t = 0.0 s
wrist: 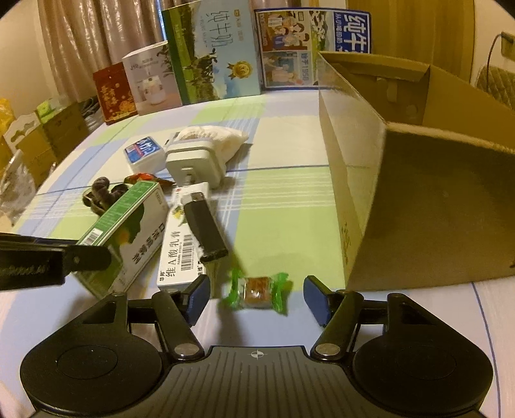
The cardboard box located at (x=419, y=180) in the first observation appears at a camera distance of 0.094m.
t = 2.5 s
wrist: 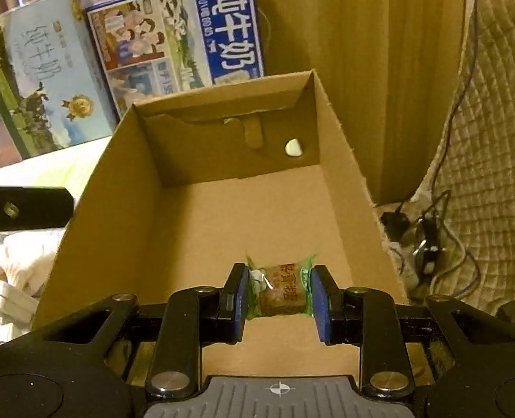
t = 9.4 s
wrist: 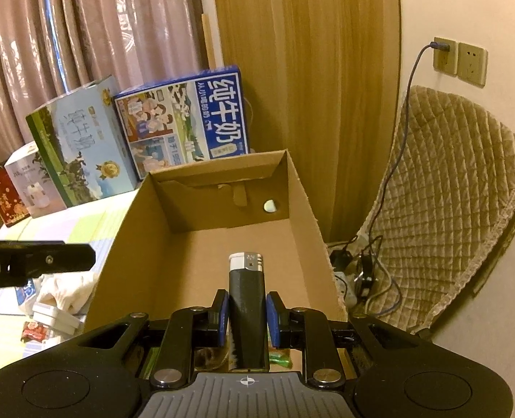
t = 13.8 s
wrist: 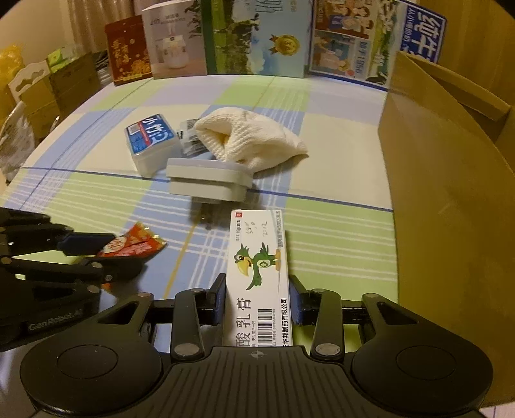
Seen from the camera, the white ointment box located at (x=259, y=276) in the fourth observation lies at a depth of 0.135m.
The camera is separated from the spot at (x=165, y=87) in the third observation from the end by 0.612m.
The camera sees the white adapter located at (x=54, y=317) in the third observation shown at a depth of 0.273m.
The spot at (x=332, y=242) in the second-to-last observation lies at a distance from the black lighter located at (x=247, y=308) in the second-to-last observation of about 0.930m.
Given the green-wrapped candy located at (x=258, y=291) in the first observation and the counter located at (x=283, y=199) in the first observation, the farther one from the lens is the counter.
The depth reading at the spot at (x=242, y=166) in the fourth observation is 0.172m.
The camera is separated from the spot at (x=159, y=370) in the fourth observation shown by 0.047m.
